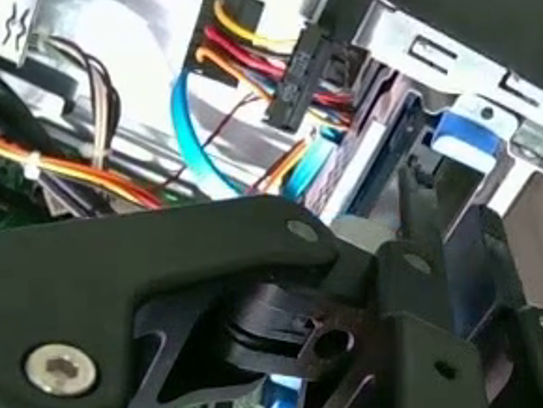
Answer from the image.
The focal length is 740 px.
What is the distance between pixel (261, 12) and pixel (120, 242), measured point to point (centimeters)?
12.2cm
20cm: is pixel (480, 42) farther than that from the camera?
no
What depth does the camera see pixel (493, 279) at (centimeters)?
13.3cm
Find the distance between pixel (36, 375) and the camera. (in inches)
2.8in
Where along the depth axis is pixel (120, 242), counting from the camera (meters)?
0.094m
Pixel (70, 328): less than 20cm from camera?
yes
